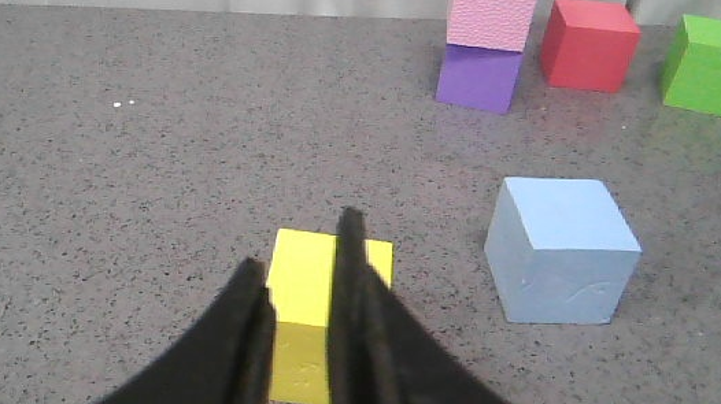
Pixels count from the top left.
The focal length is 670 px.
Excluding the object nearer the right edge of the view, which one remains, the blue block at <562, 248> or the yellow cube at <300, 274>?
The yellow cube
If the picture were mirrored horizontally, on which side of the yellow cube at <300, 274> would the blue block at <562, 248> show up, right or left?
Left
